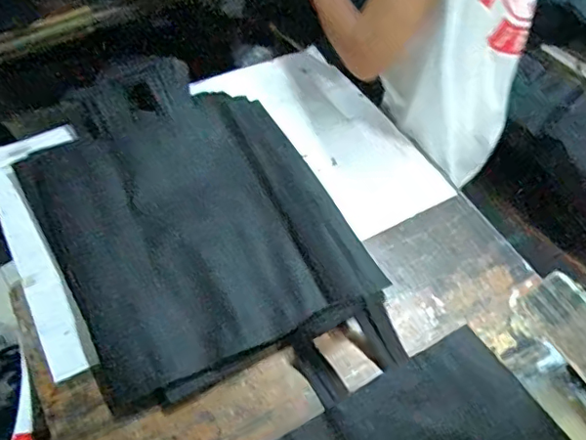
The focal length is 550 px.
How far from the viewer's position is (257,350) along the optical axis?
785 millimetres

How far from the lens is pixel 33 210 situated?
92.1cm

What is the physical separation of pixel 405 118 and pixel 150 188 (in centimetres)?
55.5

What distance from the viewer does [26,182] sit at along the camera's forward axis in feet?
3.046

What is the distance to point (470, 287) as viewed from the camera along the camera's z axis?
0.897 meters

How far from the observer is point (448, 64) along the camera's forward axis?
38.35 inches

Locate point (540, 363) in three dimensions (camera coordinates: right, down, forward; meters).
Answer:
(0.373, 0.216, 0.820)

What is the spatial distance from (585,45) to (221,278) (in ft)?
3.083

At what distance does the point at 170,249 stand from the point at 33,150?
33.6cm

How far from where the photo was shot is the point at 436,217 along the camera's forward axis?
974 millimetres

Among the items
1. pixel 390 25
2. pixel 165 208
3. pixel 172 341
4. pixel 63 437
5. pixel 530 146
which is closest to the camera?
pixel 63 437

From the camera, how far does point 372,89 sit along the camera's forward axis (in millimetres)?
1147

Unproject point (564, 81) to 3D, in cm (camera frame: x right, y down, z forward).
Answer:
(62.2, -31.7, 125.4)

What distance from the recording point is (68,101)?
1.031 meters

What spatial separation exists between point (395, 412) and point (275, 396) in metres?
0.168

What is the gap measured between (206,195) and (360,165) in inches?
12.59

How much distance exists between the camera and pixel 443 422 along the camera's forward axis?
2.506ft

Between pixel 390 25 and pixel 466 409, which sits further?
pixel 390 25

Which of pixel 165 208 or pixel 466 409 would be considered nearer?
pixel 466 409

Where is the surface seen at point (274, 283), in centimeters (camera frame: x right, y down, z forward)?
(-2.7, 9.5, 82.5)

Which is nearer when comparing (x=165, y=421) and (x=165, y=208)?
(x=165, y=421)

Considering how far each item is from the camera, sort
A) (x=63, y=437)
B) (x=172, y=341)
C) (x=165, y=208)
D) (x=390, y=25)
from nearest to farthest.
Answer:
(x=63, y=437), (x=172, y=341), (x=165, y=208), (x=390, y=25)

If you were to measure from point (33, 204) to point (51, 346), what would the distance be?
26.9cm
